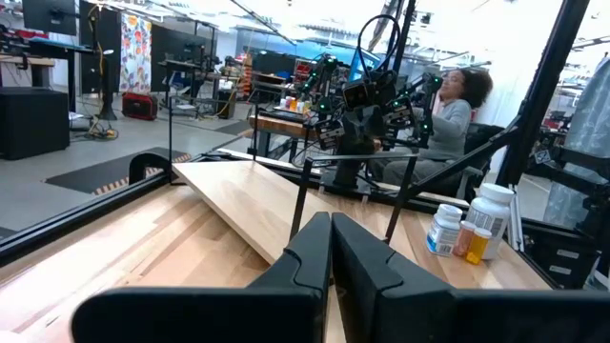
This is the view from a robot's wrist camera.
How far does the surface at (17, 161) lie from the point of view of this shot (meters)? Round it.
around 2.59 meters
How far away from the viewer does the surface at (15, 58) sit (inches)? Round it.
around 111 inches
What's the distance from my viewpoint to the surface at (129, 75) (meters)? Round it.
around 4.76 meters
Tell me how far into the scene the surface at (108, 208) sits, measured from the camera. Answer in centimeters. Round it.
around 48 centimeters
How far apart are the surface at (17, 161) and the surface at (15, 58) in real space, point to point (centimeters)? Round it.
around 102 centimeters
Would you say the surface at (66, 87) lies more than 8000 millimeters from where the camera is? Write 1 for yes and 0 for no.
0
